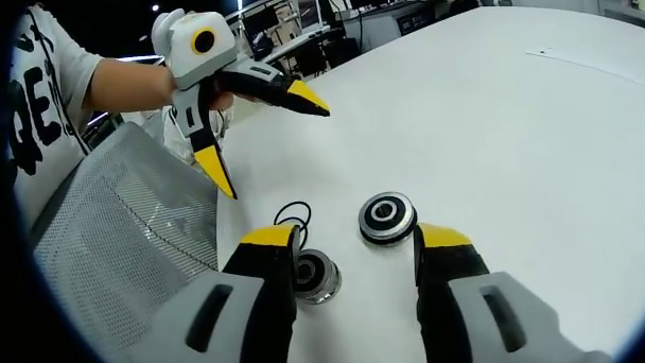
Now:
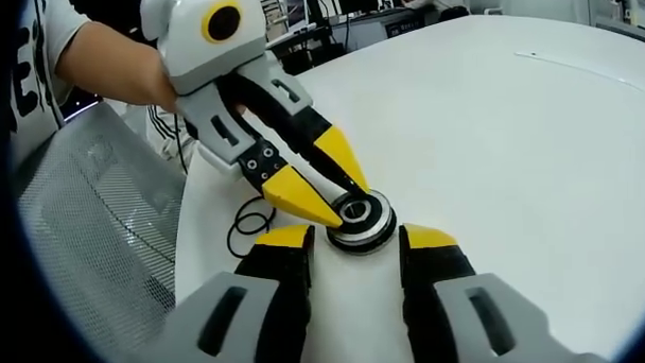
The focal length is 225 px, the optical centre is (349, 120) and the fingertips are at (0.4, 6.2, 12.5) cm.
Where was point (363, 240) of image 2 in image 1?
[392, 235]
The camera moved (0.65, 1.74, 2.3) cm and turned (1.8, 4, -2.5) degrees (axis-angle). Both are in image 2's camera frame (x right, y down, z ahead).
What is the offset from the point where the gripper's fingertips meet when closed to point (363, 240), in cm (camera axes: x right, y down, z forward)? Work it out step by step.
Match in image 1: (392, 235)
Lens distortion: too large to triangulate
Depth ≈ 11.2 cm
Right of the camera ≈ 0.8 cm
Down from the camera ≈ 6.7 cm
Offset = (right, down, depth) - fingertips = (0.8, 6.7, 11.2) - (0.4, 6.2, 12.5) = (0.4, 0.5, -1.3) cm
If I closed now, would that point be between the fingertips? yes
